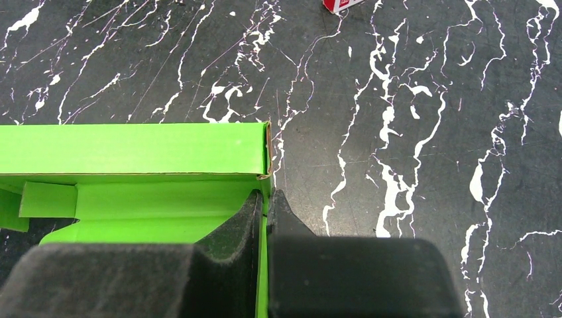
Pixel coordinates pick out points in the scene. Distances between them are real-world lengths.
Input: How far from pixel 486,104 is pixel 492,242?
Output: Estimated: 10.1 cm.
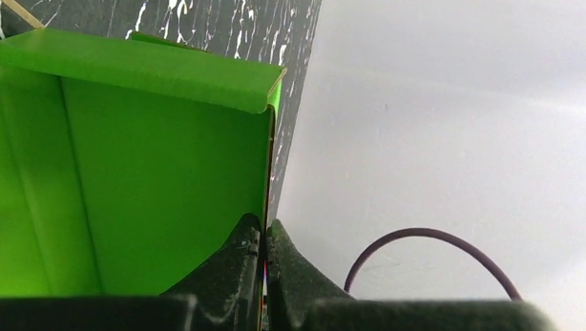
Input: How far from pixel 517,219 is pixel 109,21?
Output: Estimated: 75.6 cm.
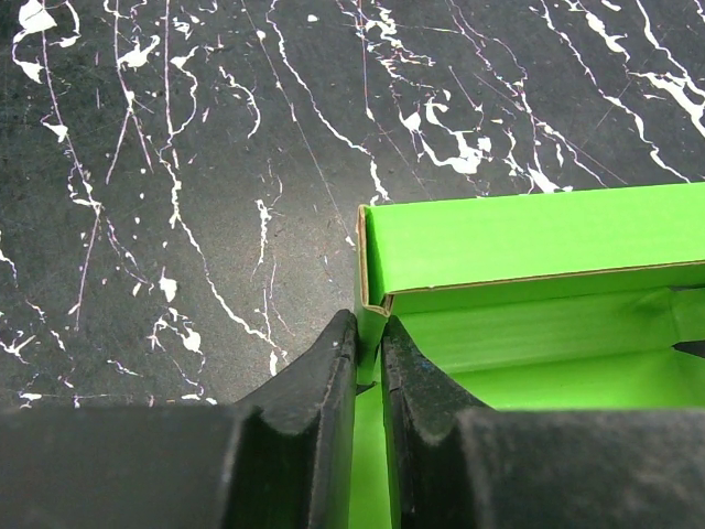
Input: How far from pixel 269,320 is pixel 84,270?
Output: Estimated: 6.9 cm.
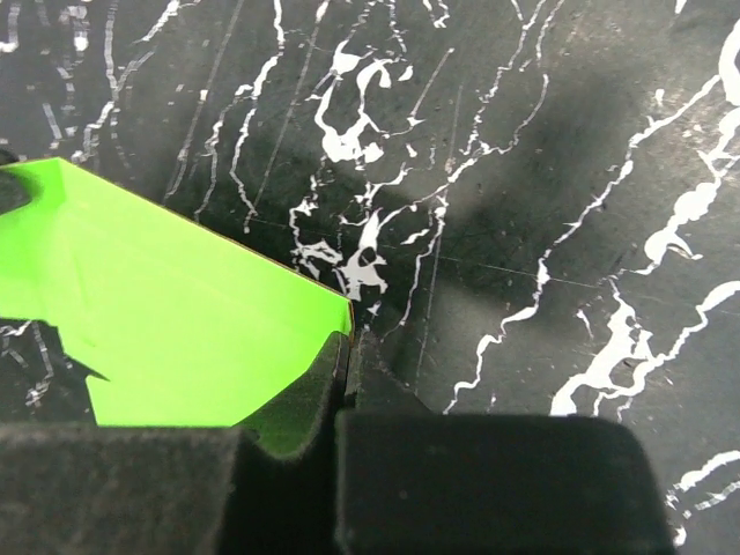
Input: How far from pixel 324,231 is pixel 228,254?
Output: Estimated: 4.8 cm.
